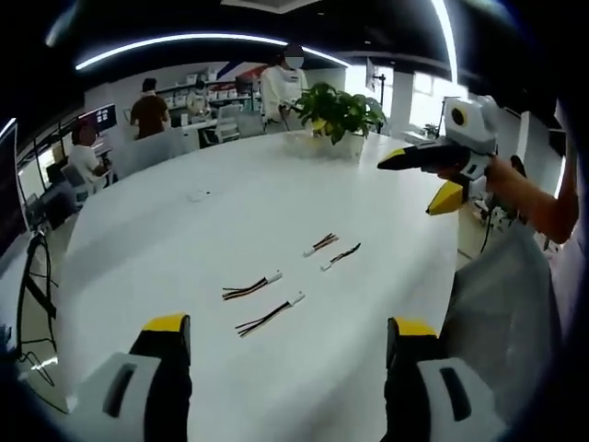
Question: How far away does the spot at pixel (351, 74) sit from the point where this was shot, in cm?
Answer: 379.9cm

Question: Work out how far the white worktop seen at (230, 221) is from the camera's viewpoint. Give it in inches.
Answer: 15.2in

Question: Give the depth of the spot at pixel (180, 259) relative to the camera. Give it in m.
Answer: 0.294m

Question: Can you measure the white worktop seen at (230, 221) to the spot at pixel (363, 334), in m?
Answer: 0.319m

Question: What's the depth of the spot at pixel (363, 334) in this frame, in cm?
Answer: 20.2cm

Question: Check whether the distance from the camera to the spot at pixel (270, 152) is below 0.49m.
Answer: No

